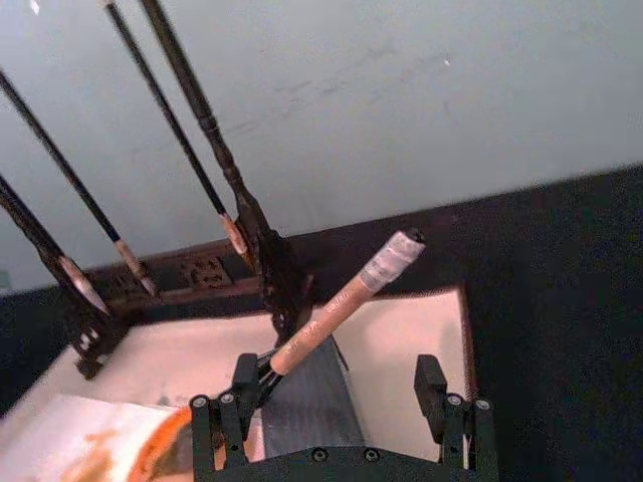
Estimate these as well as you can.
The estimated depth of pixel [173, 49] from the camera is 26.1 cm.
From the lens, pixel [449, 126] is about 42.3 cm away.
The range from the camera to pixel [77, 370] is 46.8 cm.
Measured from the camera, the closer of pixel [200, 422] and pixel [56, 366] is pixel [200, 422].
